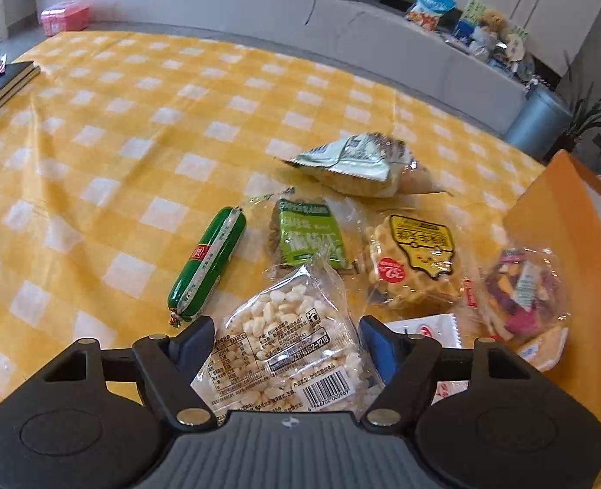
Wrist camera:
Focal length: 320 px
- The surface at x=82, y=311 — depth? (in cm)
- 16.2 centimetres
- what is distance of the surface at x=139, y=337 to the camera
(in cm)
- 16.6 centimetres
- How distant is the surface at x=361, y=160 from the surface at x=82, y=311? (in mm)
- 203 millimetres
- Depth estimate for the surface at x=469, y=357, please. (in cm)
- 8.7 centimetres
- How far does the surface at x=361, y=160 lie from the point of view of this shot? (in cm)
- 20.9 centimetres
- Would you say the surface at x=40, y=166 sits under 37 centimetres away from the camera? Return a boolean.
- true
